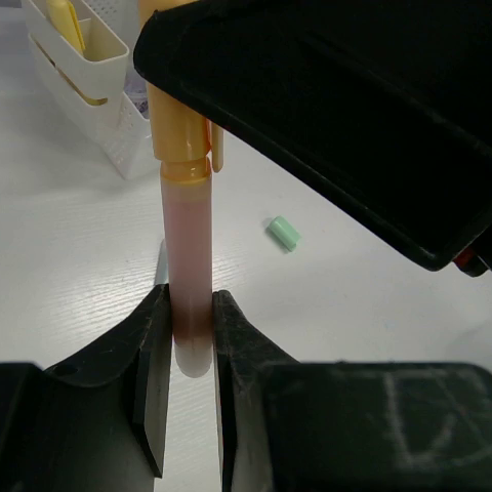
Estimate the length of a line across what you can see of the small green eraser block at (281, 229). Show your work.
Physical span ≈ 4.1 cm
Endpoints: (272, 220), (296, 244)
Span in the image = √((296 - 272)² + (244 - 220)²) = 34 px
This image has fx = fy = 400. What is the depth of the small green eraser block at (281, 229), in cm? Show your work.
Distance = focal length · physical span / span in the image = 400 · 4.1 / 34 = 48.2 cm
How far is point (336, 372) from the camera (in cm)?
3.3
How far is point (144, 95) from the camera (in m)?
0.47
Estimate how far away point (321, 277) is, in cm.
50.3
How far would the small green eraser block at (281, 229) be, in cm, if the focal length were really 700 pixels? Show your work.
Distance = focal length · physical span / span in the image = 700 · 4.1 / 34 = 84.4 cm
